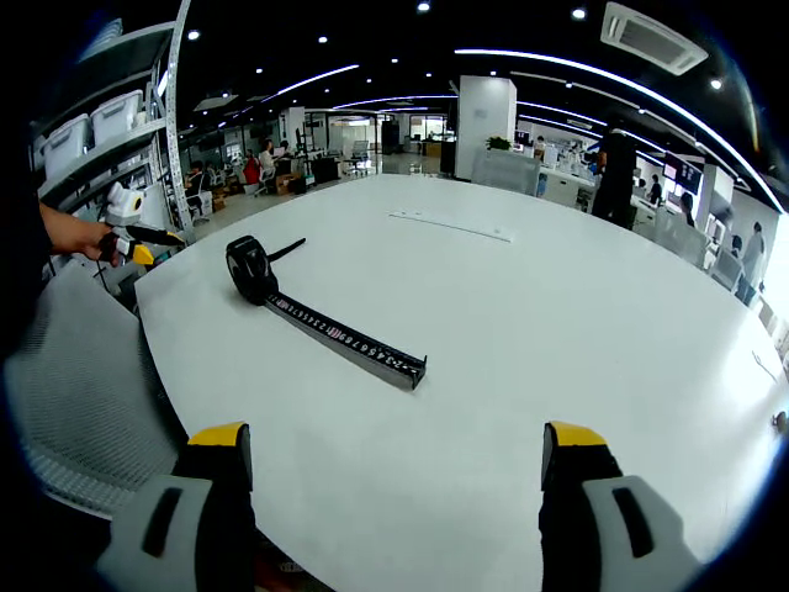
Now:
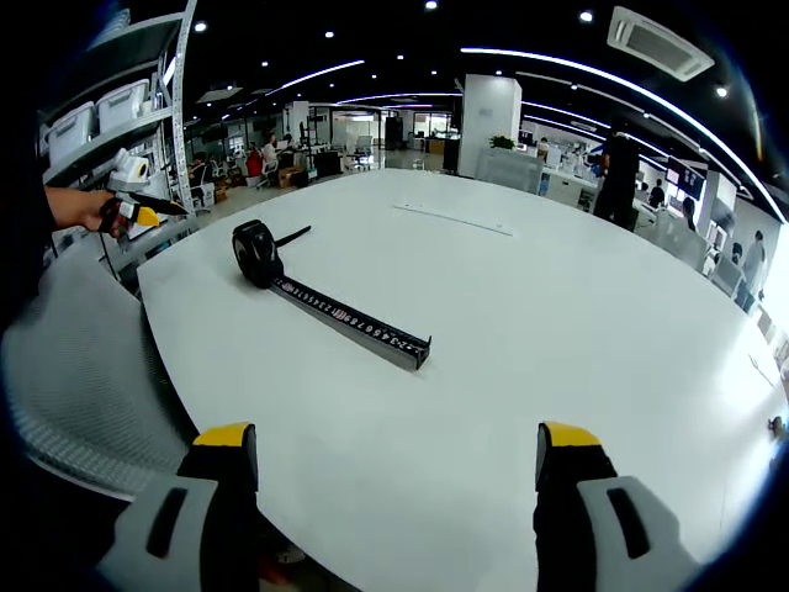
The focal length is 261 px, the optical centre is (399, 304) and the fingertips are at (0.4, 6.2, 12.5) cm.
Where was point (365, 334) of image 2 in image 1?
[360, 354]
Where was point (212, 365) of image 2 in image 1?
[210, 385]
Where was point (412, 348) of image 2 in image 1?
[408, 368]
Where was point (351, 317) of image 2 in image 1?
[346, 336]
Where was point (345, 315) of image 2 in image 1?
[340, 333]
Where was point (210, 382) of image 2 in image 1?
[208, 401]
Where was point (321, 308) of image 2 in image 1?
[315, 327]
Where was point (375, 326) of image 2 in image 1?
[370, 344]
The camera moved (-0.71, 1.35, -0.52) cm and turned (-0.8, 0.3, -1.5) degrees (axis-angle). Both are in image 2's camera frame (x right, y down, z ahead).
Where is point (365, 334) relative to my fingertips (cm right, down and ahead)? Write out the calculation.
Same point in image 1: (360, 354)
Lens distortion: small
Without the rotation = (360, 354) rotated by (0.8, -0.3, 1.5) degrees = (357, 349)
Disparity in y = 349 − 334 = 15 px
Pixels from centre = 349 − 304 = 45 px
Depth = (focal length × move down − pixels from centre × move ahead) / disparity = (261 × 1.35 − 45 × (-0.52)) / 15 = (352.35 − (-23.4)) / 15 = 375.75 / 15 = 25.1 cm
Right of the camera = (x − centre x) × depth / focal length = (365 − 399) × 25.1 / 261 = -3.3 cm
Down from the camera = (y − centre y) × depth / focal length = (334 − 304) × 25.1 / 261 = 2.9 cm
Offset = (right, down, depth) − fingertips = (-3.3, 2.9, 25.1) − (0.4, 6.2, 12.5) = (-3.7, -3.3, 12.6) cm
Would the fingertips close on that exact spot? no
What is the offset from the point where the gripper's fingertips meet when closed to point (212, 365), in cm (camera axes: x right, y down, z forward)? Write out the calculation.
Same point in image 1: (210, 385)
Lens distortion: too large to triangulate
Estimated depth ≈ 21.6 cm
Right of the camera ≈ -19.5 cm
Down from the camera ≈ 6.4 cm
Offset = (right, down, depth) − fingertips = (-19.5, 6.4, 21.6) − (0.4, 6.2, 12.5) = (-19.9, 0.2, 9.1) cm
Would the fingertips close on that exact spot? no
